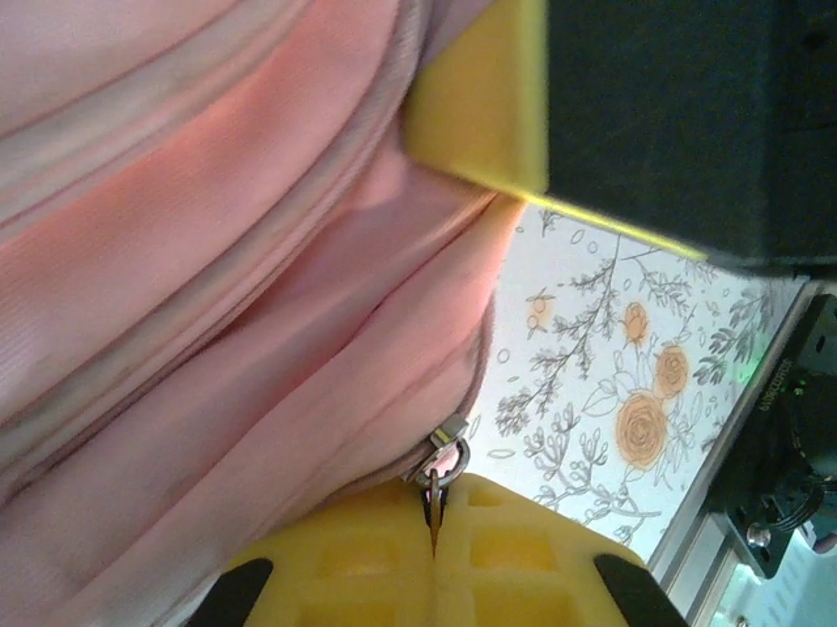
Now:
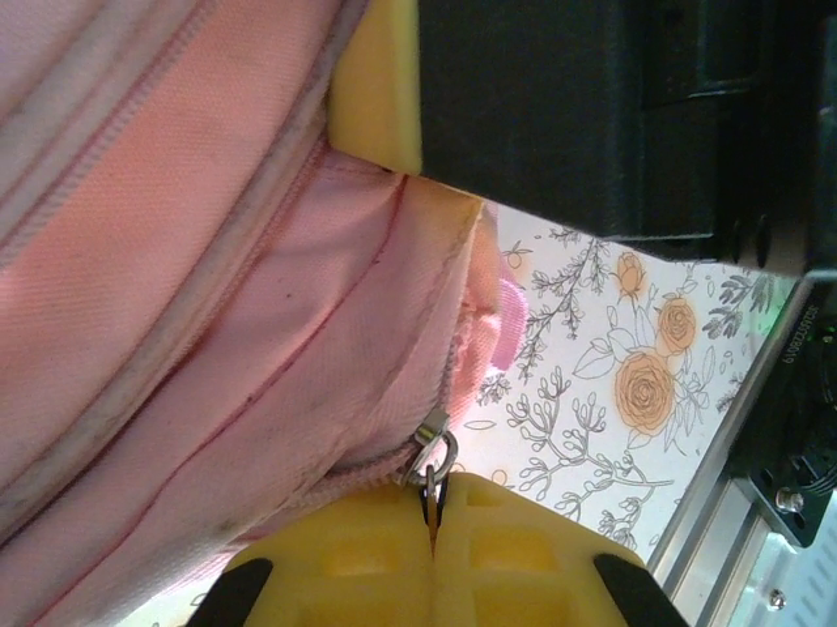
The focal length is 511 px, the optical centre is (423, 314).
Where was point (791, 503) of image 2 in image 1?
[760, 538]
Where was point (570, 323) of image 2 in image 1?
[583, 364]
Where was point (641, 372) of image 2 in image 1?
[639, 412]
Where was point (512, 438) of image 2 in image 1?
[527, 466]
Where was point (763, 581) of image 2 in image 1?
[730, 608]
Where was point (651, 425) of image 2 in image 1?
[645, 460]
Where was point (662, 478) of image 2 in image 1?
[651, 510]
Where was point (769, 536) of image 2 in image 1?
[738, 567]
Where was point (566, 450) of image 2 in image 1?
[573, 480]
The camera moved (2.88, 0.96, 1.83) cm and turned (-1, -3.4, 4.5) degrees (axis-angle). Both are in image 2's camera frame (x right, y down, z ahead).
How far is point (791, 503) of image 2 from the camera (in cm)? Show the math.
Same point in image 1: (760, 538)
Lens distortion: small
Without the rotation = (760, 538) rotated by (1, 3.4, -4.5) degrees = (820, 508)
Parallax in x = 820 − 791 = 29 px
Pixels from centre = 820 − 423 = 397 px
Depth = (focal length × move right − pixels from centre × move ahead) / parallax = (511 × 2.88 − 397 × 1.83) / 29 = (1471.68 − 726.51) / 29 = 745.17 / 29 = 25.7 cm
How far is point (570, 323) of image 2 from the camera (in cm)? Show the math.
Same point in image 1: (583, 364)
Lens distortion: small
Without the rotation = (583, 364) rotated by (1, 3.4, -4.5) degrees = (620, 342)
Parallax in x = 620 − 570 = 50 px
Pixels from centre = 620 − 423 = 197 px
Depth = (focal length × move right − pixels from centre × move ahead) / parallax = (511 × 2.88 − 197 × 1.83) / 50 = (1471.68 − 360.51) / 50 = 1111.17 / 50 = 22.2 cm
